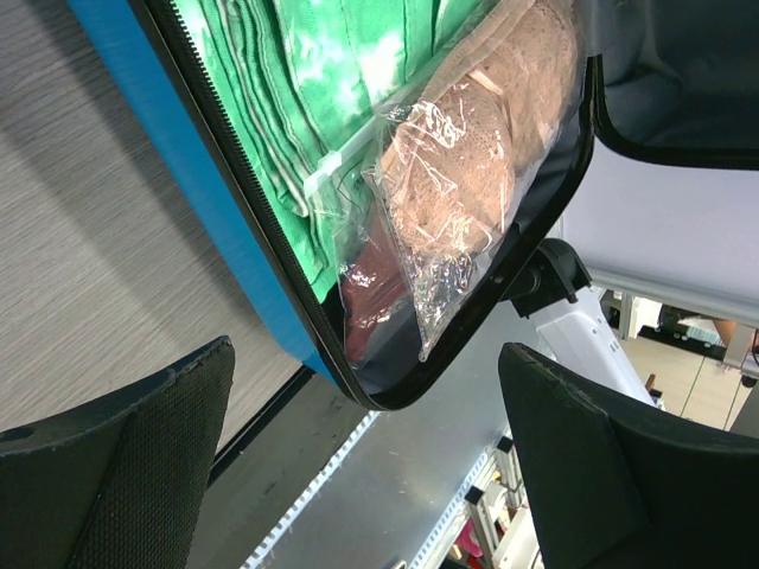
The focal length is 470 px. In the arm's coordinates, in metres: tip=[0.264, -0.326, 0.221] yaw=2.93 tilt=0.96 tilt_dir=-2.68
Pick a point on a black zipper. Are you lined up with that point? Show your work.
Black zipper: at (159, 17)
Where the gripper would land if lowered vertically: (117, 240)
Error right in the image ≈ -0.015 m, ignoring height (the point only appears right of the landing spot because of the viewpoint)
Error up in the image ≈ 0.101 m
Image right, in the arm's axes = (cos(yaw), sin(yaw)) = (cos(2.93), sin(2.93)) = (-0.978, 0.210)
Image up, in the arm's axes = (-sin(yaw), cos(yaw)) = (-0.210, -0.978)
Move = error right × image right + error up × image up = -0.015 × (-0.978, 0.210) + 0.101 × (-0.210, -0.978) = (-0.007, -0.102) m
New position = tip + move = (0.264, -0.326) + (-0.007, -0.102) = (0.257, -0.428) m
Length of the move = √((-0.007)² + (-0.102)²) = 0.102 m
Lined up (within 0.02 m)? 0.102 ≥ 0.02, so no
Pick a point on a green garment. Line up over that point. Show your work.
Green garment: at (301, 70)
Where the gripper would land if lowered vertically: (117, 240)
Error right in the image ≈ 0.056 m
Error up in the image ≈ 0.090 m
Image right, in the arm's axes = (cos(yaw), sin(yaw)) = (cos(2.93), sin(2.93)) = (-0.978, 0.210)
Image up, in the arm's axes = (-sin(yaw), cos(yaw)) = (-0.210, -0.978)
Move = error right × image right + error up × image up = 0.056 × (-0.978, 0.210) + 0.090 × (-0.210, -0.978) = (-0.074, -0.076) m
New position = tip + move = (0.264, -0.326) + (-0.074, -0.076) = (0.190, -0.402) m
Length of the move = √((-0.074)² + (-0.076)²) = 0.106 m
Lined up before the move (within 0.02 m)? 0.106 ≥ 0.02, so no
